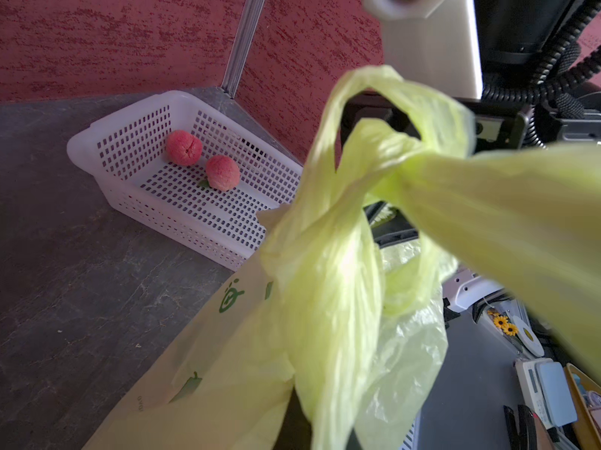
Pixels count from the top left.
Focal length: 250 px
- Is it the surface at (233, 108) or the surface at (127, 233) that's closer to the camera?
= surface at (127, 233)
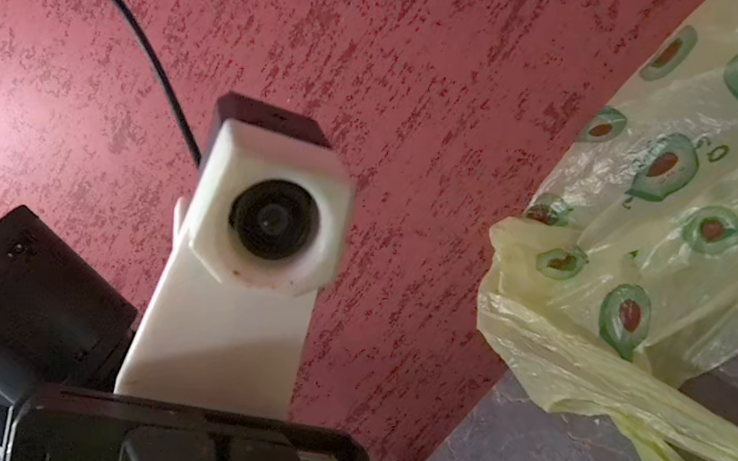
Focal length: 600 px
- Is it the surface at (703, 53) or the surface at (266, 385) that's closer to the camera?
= surface at (266, 385)
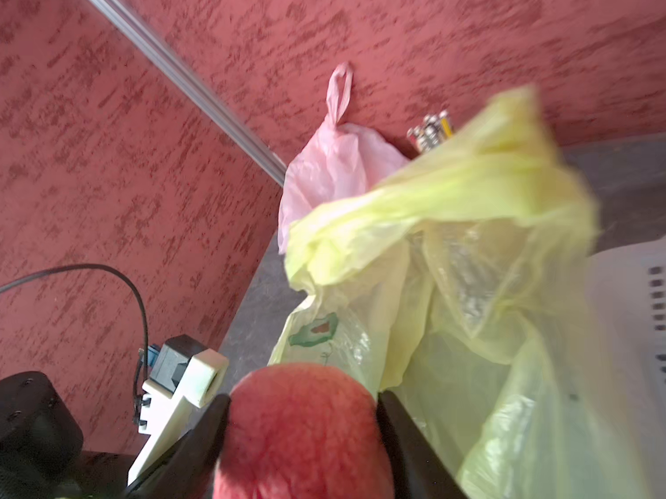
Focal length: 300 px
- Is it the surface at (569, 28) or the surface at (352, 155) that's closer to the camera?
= surface at (569, 28)
